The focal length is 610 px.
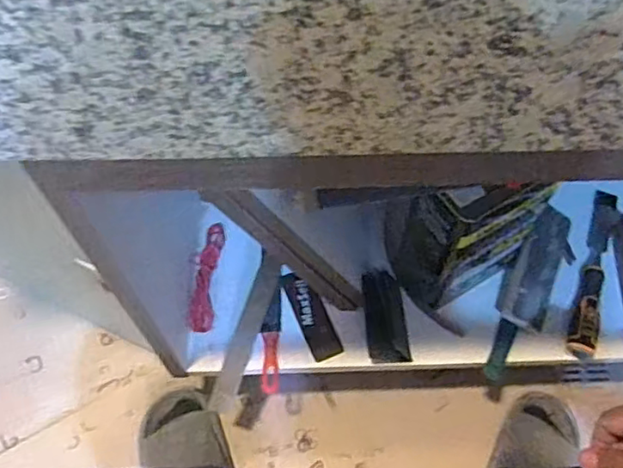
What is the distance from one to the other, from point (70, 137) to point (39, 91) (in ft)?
0.116

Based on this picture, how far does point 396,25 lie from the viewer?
275 millimetres

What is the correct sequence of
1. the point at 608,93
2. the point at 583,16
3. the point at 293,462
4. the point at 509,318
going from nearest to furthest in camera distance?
the point at 583,16
the point at 608,93
the point at 509,318
the point at 293,462

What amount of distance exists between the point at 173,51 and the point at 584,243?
0.754 meters

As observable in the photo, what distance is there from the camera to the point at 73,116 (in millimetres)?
328

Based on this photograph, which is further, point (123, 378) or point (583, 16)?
point (123, 378)

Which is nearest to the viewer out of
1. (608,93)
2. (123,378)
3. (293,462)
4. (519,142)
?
(608,93)

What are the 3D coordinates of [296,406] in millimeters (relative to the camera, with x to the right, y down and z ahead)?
(-23, 262, 934)

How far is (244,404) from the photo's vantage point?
3.061 ft

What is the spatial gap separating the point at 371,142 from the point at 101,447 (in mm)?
747

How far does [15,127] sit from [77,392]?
73.2 centimetres

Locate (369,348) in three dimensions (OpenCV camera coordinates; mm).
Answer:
(75, 147, 783)

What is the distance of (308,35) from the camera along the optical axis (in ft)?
0.920

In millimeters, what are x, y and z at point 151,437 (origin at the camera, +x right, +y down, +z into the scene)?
(-225, 288, 883)

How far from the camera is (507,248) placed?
79.1cm

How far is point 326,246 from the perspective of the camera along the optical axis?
866 mm

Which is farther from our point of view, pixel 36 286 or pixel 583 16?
pixel 36 286

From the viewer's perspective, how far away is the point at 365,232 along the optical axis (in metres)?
0.883

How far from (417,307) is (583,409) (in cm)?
34.9

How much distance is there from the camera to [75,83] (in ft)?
1.006

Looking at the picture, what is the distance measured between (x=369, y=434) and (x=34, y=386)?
0.525 m

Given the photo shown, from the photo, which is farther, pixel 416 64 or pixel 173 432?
pixel 173 432

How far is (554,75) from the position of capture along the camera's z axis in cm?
30.3
